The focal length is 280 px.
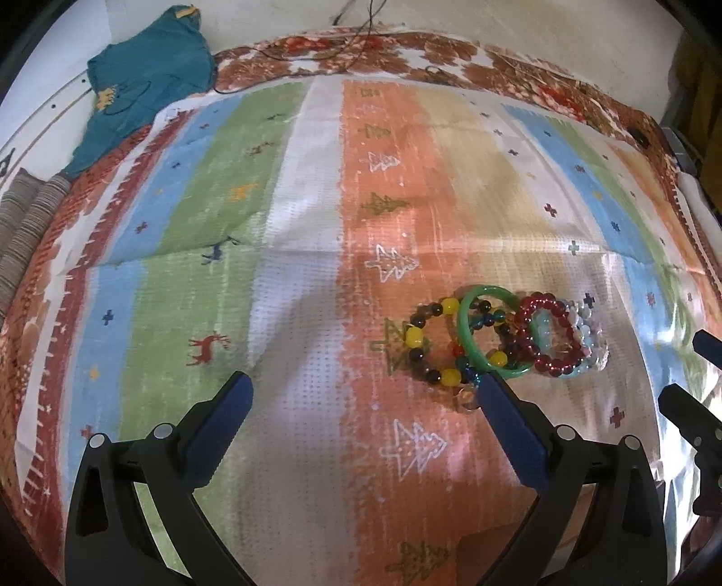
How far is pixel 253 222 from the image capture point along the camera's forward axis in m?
0.224

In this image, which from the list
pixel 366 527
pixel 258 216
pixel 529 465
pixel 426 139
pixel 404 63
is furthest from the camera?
pixel 404 63

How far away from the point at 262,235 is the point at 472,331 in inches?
7.19

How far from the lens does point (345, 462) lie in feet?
0.461

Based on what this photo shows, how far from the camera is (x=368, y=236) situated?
0.224 m

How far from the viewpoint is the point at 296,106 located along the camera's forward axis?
33.4cm

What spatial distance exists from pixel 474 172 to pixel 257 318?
0.266 metres

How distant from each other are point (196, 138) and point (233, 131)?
71 millimetres

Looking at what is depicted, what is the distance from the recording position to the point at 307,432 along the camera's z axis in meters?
0.148

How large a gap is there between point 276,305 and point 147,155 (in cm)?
40.2

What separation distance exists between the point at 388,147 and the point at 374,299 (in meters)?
0.198

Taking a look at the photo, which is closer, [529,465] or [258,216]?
[529,465]

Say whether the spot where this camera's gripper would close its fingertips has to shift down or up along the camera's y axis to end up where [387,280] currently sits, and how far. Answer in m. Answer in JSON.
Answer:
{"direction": "up", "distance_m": 0.047}

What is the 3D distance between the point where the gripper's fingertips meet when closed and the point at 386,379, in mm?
45

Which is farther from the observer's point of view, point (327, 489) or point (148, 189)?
point (148, 189)

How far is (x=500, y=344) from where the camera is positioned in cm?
18.5

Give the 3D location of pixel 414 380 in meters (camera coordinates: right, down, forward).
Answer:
(0.031, 0.053, 0.171)

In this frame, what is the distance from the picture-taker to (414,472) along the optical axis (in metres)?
0.140

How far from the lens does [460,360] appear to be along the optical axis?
174 millimetres

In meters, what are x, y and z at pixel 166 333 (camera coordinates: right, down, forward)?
(-0.155, 0.028, 0.174)

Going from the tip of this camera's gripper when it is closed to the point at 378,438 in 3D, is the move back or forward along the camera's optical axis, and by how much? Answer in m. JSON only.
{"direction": "forward", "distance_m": 0.019}

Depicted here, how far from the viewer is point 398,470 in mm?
140

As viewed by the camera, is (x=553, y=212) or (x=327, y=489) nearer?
(x=327, y=489)

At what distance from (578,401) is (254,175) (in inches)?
14.56

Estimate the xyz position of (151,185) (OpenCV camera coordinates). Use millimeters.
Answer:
(-286, -148, 265)

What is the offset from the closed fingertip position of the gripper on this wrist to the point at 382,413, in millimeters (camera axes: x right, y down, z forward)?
(10, 36, 28)

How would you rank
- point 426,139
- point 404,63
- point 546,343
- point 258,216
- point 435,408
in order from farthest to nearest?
point 404,63, point 426,139, point 258,216, point 546,343, point 435,408
